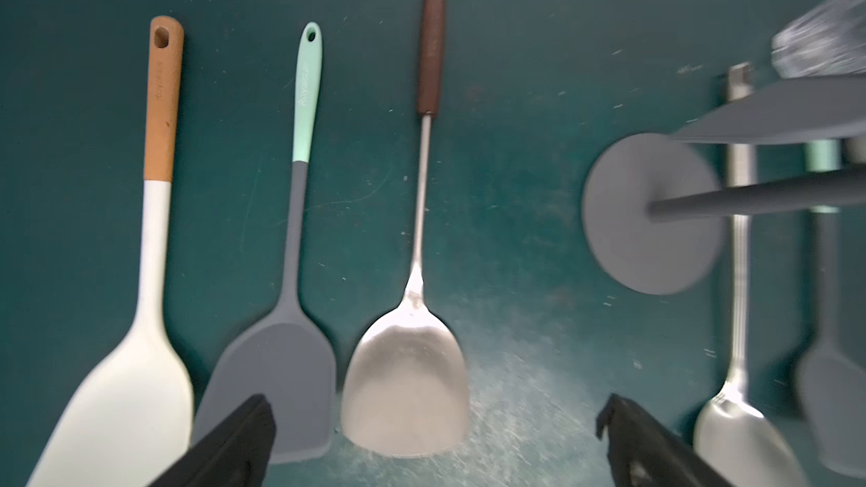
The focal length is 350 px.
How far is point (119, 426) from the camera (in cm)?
25.7
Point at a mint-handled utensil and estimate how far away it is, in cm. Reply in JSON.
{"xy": [276, 362], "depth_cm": 27.0}
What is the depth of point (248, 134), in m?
0.290
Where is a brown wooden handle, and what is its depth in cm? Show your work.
Pixel: (166, 29)
Edges: (155, 179), (168, 16)
Apparent size = sqrt((168 - 155)**2 + (179 - 16)**2) = 164 px
Physical size ~ 12.2 cm
Depth = focal length * physical size / apparent size = 350 * 12.2 / 164 = 26.0 cm
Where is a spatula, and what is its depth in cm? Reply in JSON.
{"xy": [118, 440], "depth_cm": 25.6}
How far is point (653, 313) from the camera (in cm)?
31.4
